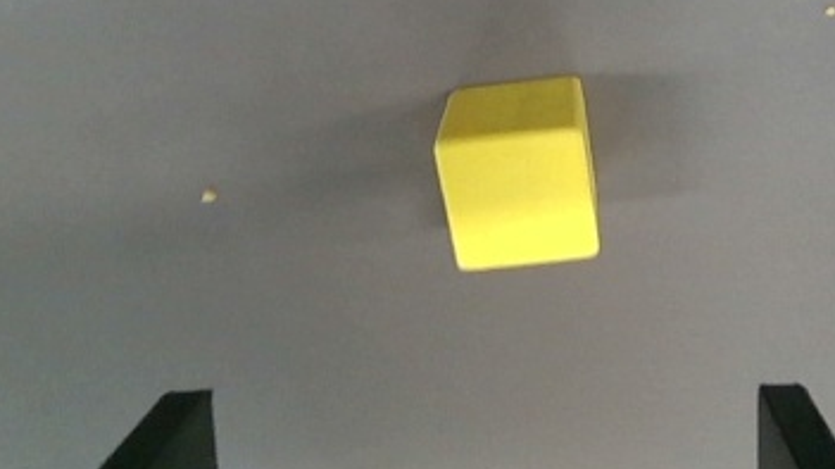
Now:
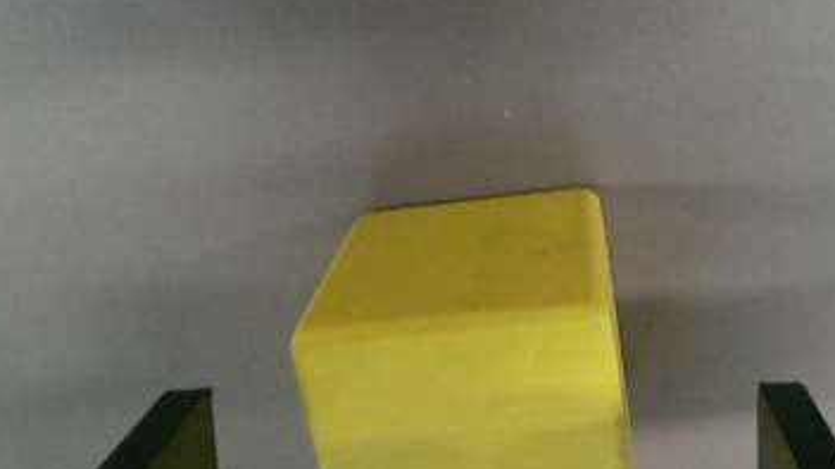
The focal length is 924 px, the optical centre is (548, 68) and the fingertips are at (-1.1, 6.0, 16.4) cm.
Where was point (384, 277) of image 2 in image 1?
[472, 117]
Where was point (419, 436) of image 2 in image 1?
[494, 189]
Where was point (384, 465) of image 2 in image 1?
[477, 204]
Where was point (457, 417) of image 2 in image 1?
[512, 181]
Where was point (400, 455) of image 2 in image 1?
[485, 199]
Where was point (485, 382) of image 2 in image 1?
[525, 163]
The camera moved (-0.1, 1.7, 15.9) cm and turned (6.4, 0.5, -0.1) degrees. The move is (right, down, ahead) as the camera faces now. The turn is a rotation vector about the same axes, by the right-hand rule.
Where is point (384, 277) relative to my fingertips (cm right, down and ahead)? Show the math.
Same point in image 1: (472, 117)
Lens distortion: small
Corrected for the turn = (472, 117) rotated by (-6.4, -0.5, 0.1) degrees = (463, 221)
Disparity in x = 463 - 384 = 79 px
Pixels from centre = 463 - 548 = -85 px
Depth = (focal length · move right - pixels from centre · move ahead) / disparity = (924 · (-0.1) - (-85) · 15.9) / 79 = (-92.4 - (-1351.5)) / 79 = 1259.1 / 79 = 15.9 cm
Right of the camera = (x - centre x) · depth / focal length = (384 - 548) · 15.9 / 924 = -2.8 cm
Down from the camera = (y - centre y) · depth / focal length = (277 - 68) · 15.9 / 924 = 3.6 cm
Offset = (right, down, depth) - fingertips = (-2.8, 3.6, 15.9) - (-1.1, 6.0, 16.4) = (-1.7, -2.4, -0.5) cm
Is that point where the fingertips would close? no
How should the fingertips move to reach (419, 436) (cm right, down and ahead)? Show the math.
Same point in image 1: (494, 189)
Lens distortion: small
Corrected for the turn = (494, 189) rotated by (-6.4, -0.5, 0.1) degrees = (484, 296)
Disparity in y = 296 - 436 = -140 px
Pixels from centre = 296 - 68 = 228 px
Depth = (focal length · move down - pixels from centre · move ahead) / disparity = (924 · 1.7 - 228 · 15.9) / (-140) = (1570.8 - 3625.2) / (-140) = -2054.4 / (-140) = 14.7 cm
Right of the camera = (x - centre x) · depth / focal length = (419 - 548) · 14.7 / 924 = -2.1 cm
Down from the camera = (y - centre y) · depth / focal length = (436 - 68) · 14.7 / 924 = 5.9 cm
Offset = (right, down, depth) - fingertips = (-2.1, 5.9, 14.7) - (-1.1, 6.0, 16.4) = (-1.0, -0.1, -1.7) cm
Is that point where the fingertips would close? yes
